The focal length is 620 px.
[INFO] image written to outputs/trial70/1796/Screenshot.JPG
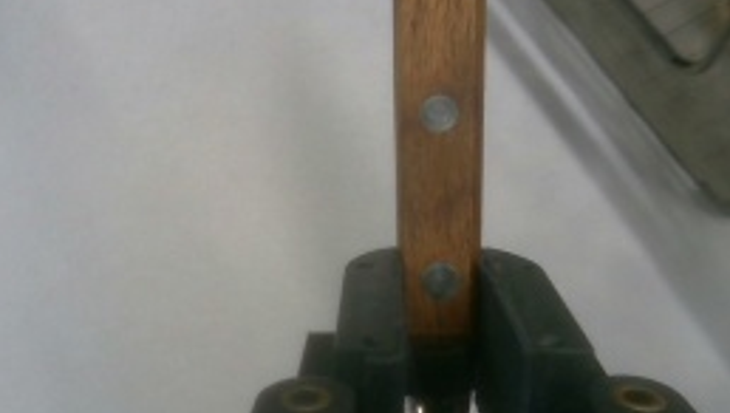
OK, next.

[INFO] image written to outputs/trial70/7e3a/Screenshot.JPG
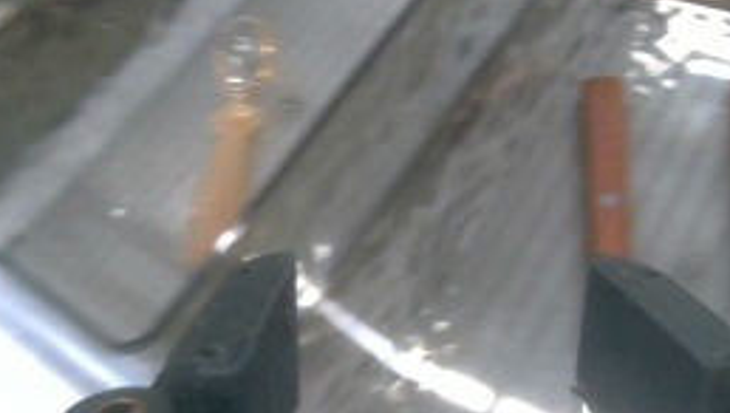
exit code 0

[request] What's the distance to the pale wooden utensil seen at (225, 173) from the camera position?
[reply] Depth: 10.6 inches.
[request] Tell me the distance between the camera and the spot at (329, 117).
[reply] 7.2 inches, roughly.
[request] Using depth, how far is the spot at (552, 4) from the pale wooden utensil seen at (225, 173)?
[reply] I'd say 5.8 inches.
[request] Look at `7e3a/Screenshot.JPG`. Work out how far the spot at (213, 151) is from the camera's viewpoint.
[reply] The spot at (213, 151) sits about 11.1 inches away.
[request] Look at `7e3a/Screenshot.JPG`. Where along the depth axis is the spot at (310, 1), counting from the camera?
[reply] Estimated at 13.1 inches.
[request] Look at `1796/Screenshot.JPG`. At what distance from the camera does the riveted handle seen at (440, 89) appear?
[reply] 3.3 inches or so.
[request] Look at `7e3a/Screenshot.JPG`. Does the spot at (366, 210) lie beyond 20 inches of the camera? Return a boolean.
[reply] False
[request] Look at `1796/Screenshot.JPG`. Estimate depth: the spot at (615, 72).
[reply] It's about 7.4 inches away.
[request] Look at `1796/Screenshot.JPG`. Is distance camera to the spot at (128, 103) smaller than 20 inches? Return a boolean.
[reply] True
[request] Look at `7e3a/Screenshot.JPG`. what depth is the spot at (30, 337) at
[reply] About 9.9 inches from the camera.
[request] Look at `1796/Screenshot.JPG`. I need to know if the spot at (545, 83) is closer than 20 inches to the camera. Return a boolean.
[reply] True
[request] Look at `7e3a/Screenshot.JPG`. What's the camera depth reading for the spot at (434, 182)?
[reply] The camera is 7.3 inches from the spot at (434, 182).
